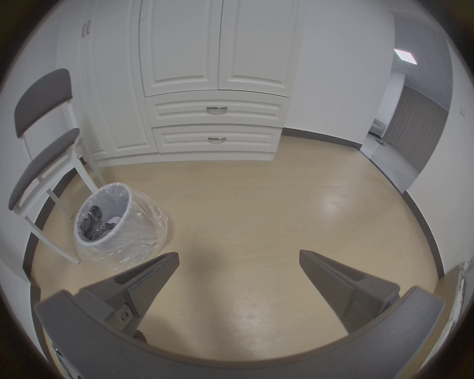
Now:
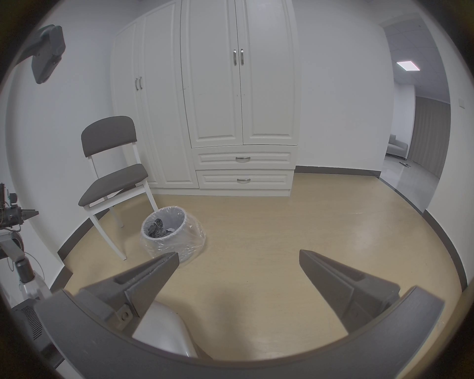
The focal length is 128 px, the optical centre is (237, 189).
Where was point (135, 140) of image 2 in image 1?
[69, 97]
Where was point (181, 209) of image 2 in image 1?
[125, 187]
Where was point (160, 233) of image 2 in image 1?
[97, 230]
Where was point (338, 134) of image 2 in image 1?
[328, 98]
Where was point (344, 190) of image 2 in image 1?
[329, 158]
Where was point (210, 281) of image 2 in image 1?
[183, 285]
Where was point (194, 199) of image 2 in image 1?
[154, 168]
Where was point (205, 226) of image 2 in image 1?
[167, 204]
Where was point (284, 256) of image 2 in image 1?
[276, 239]
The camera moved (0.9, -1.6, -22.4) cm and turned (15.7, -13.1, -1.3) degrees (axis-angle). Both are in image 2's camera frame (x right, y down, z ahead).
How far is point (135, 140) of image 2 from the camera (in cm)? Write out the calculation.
In image 1: (69, 97)
Lens distortion: too large to triangulate
Depth ≈ 70.4 cm
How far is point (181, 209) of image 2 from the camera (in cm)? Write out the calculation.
In image 1: (125, 187)
Lens distortion: too large to triangulate
Depth ≈ 61.1 cm
